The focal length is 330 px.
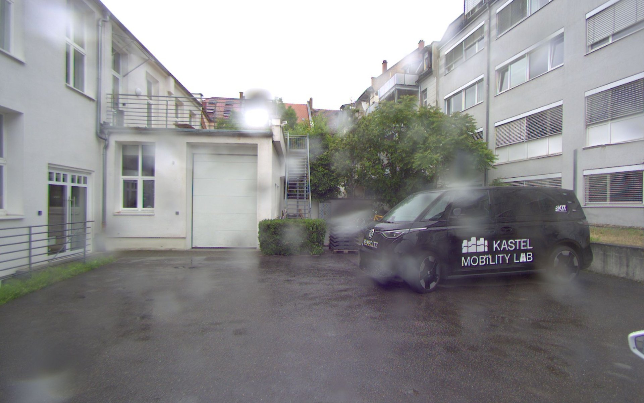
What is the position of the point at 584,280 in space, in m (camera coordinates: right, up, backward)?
(5.16, -1.45, -6.55)

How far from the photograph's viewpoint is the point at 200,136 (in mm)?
11487

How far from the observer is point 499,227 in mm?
6241

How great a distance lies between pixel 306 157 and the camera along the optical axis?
76.8 ft

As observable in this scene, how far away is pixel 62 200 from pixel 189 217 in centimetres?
370

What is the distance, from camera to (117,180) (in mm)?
11596

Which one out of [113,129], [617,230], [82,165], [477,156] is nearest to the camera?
[617,230]

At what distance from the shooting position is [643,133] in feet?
37.6

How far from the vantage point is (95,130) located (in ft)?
35.9

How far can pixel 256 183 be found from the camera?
1163 cm

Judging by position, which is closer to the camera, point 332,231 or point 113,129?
point 332,231

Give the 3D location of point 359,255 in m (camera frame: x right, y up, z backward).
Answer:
(0.71, -1.01, -6.83)

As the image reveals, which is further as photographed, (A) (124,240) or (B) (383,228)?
(A) (124,240)

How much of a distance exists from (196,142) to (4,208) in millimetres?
5536

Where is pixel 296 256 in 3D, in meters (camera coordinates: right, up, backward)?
(-0.83, -1.48, -9.76)

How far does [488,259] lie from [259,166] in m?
8.01

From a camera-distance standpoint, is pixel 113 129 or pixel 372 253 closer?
pixel 372 253

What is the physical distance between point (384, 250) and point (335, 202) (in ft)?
57.5

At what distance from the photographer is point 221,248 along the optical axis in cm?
1182

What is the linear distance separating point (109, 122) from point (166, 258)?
601 cm

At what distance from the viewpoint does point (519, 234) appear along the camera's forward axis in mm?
6277

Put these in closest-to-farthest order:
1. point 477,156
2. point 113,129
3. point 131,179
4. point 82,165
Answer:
point 82,165 → point 113,129 → point 131,179 → point 477,156

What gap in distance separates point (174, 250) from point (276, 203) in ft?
19.3
